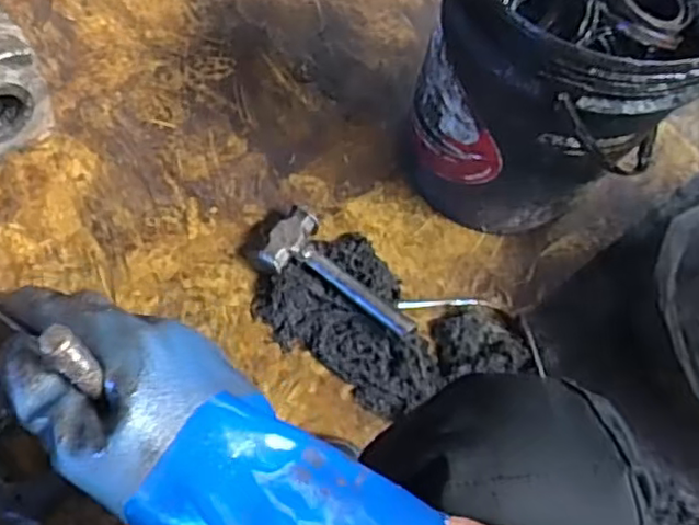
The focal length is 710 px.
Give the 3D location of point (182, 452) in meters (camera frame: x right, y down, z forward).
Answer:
(-0.069, 0.077, 0.288)

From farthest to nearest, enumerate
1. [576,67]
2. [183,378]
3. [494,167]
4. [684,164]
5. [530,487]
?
1. [684,164]
2. [494,167]
3. [576,67]
4. [530,487]
5. [183,378]

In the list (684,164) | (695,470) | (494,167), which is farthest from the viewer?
(684,164)

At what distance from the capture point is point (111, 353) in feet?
0.971

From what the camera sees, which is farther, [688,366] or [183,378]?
[688,366]

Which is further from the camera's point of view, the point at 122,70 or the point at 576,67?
the point at 122,70

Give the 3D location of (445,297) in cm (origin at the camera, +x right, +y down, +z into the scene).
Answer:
(12.4, 4.5, 99.0)

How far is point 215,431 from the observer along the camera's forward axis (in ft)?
0.977

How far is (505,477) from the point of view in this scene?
0.367m

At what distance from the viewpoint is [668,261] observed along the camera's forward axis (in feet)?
3.027

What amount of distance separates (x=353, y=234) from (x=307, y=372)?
0.666 feet

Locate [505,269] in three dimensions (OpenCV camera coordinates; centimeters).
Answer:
(21.2, 0.7, 103.9)

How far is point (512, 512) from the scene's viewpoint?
0.363 metres

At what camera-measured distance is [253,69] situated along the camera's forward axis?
109.8 cm

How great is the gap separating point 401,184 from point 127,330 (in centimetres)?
78.4

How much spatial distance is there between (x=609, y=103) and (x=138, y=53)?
0.697 metres

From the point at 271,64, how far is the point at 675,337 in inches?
26.49

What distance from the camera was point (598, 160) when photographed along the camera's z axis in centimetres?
84.3

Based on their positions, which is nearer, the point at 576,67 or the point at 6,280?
the point at 576,67

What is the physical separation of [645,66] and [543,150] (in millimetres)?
170

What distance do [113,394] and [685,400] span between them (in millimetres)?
819

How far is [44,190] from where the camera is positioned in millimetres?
951

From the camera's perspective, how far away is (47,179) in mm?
961
